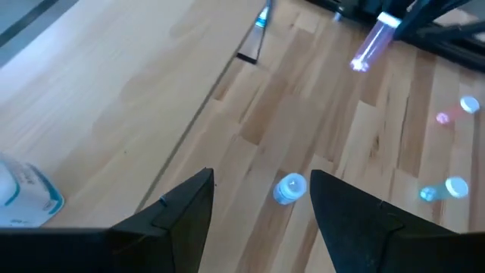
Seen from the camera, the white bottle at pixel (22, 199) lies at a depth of 15.7 cm.
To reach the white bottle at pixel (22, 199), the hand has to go left.
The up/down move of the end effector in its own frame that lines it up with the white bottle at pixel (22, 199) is 3.6 cm down.
